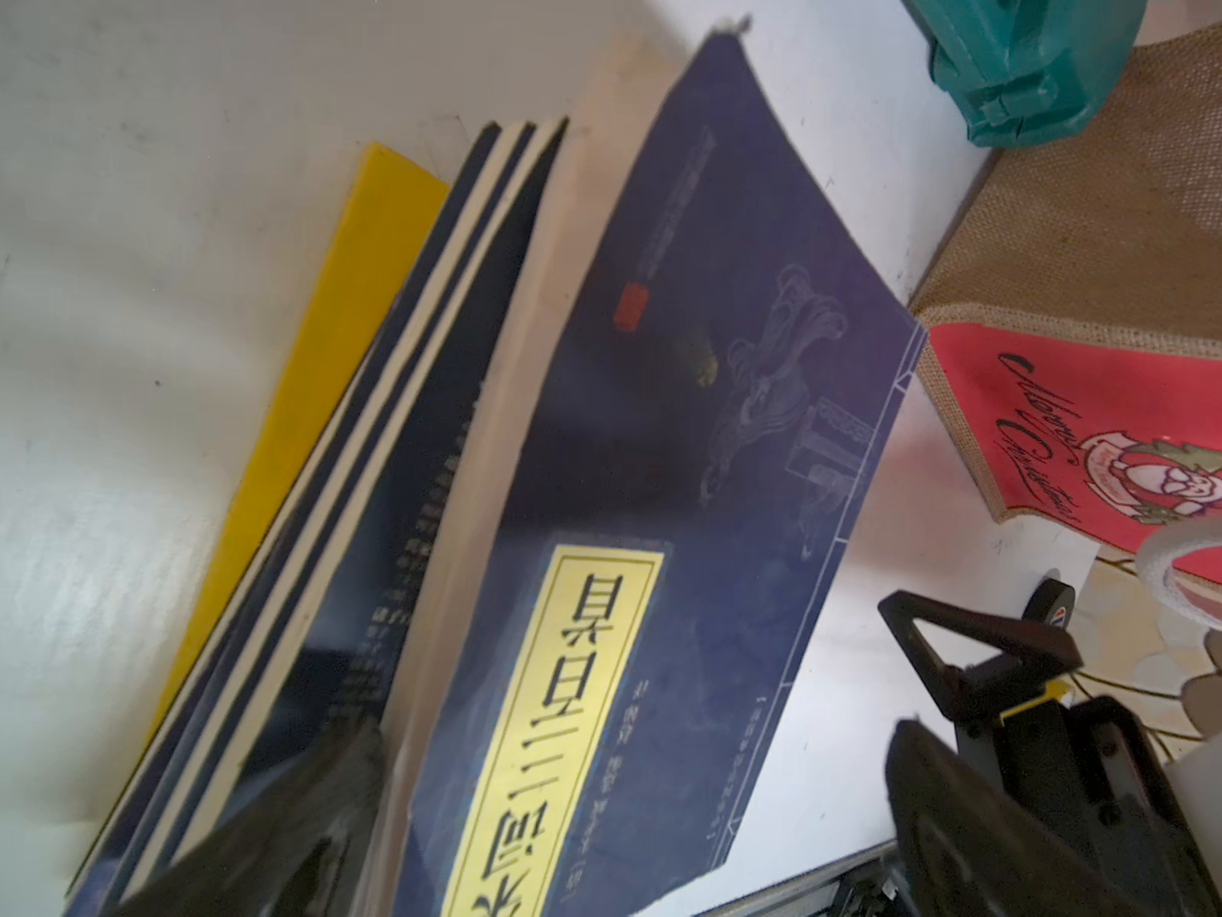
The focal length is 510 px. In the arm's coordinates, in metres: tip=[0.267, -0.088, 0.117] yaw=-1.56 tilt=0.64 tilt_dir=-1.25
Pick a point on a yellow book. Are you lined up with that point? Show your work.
Yellow book: pixel (348, 318)
Going straight down, the gripper lands at: (577, 677)
Error right in the picture: about -0.026 m
Error up in the picture: about 0.071 m
Picture right, in the arm's axes = (cos(yaw), sin(yaw)) = (cos(-1.56), sin(-1.56)) = (0.011, -1.000)
Picture up, in the arm's axes = (-sin(yaw), cos(yaw)) = (1.000, 0.011)
Move = error right * picture right + error up * picture up = -0.026 * (0.011, -1.000) + 0.071 * (1.000, 0.011) = (0.071, 0.027) m
Goal = tip + move = (0.267, -0.088) + (0.071, 0.027) = (0.338, -0.061) m
Distance to move = sqrt(0.071^2 + 0.027^2) = 0.076 m
Lined up (within 0.02 m)? 0.076 >= 0.02, so no
